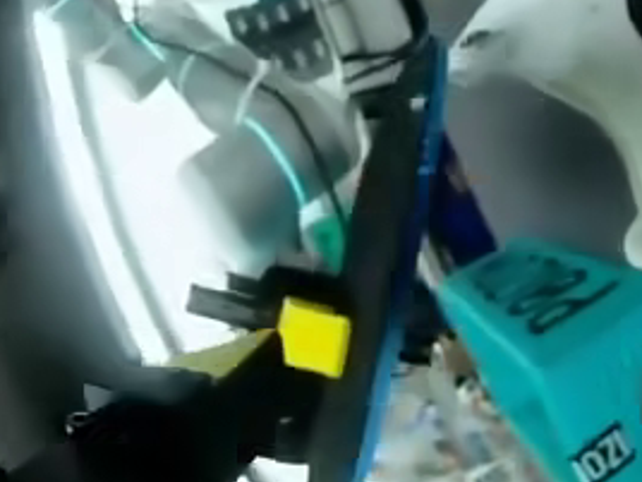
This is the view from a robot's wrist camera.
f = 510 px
Prompt: Say the depth of the spot at pixel column 97, row 111. Answer in a sentence.
Response: From where the picture was taken, the spot at pixel column 97, row 111 is about 323 cm away.

Prompt: How far does the camera sit from the spot at pixel column 56, row 212? Answer in a sentence.
Response: The distance from the camera to the spot at pixel column 56, row 212 comes out to 306 cm.

Prompt: Can you see whether the spot at pixel column 556, row 413 or the spot at pixel column 415, row 20 is farther from the camera? Answer in a sentence.
Response: Checking the spot at pixel column 556, row 413 against the spot at pixel column 415, row 20, the farther from the camera turns out to be the spot at pixel column 415, row 20.

Prompt: What distance is the spot at pixel column 533, row 173 from the camera at? Answer in a sentence.
Response: The camera sees the spot at pixel column 533, row 173 at a depth of 61 cm.

Prompt: Which has the lower depth value, the spot at pixel column 504, row 49 or the spot at pixel column 521, row 449? Answer in a sentence.
Response: Comparing the spot at pixel column 504, row 49 with the spot at pixel column 521, row 449, the nearer to the camera is the spot at pixel column 504, row 49.

